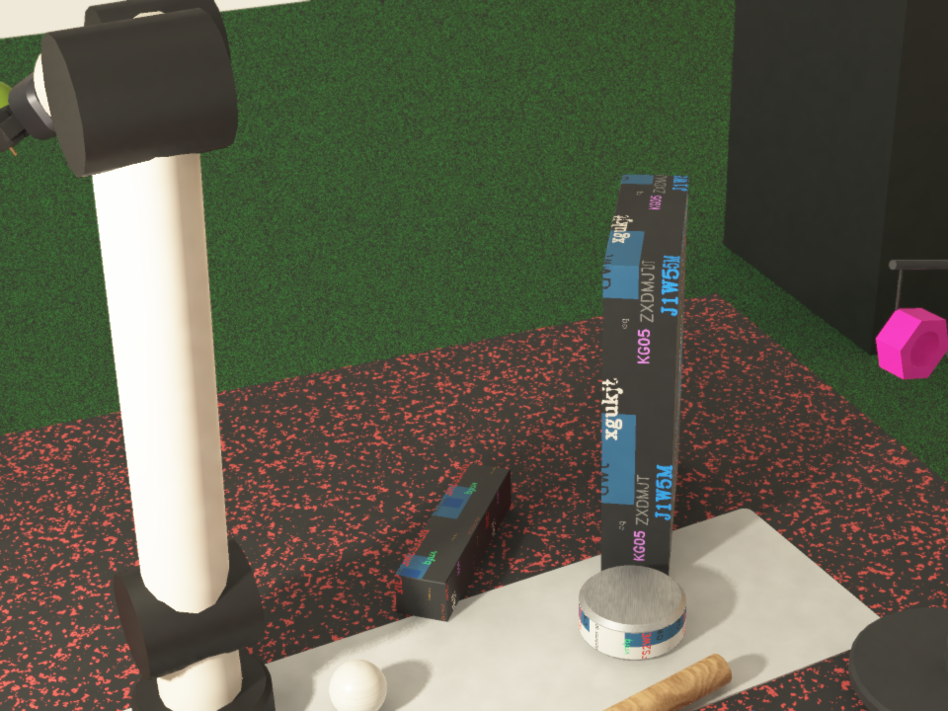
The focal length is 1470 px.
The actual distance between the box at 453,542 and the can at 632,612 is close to 16.9 cm.
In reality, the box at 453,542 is 5.6 cm wide.
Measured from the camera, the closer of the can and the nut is the nut.
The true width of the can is 8.3 cm.
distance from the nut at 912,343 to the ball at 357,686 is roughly 46.8 cm
